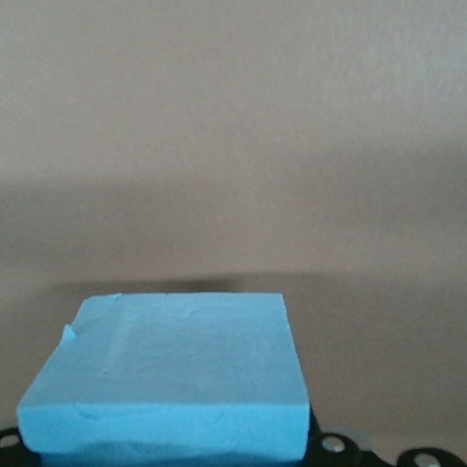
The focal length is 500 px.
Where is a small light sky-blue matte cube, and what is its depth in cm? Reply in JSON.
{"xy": [165, 376], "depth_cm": 11.7}
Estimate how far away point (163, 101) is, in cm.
18.1
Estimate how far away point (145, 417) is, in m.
0.107
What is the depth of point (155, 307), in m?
0.151
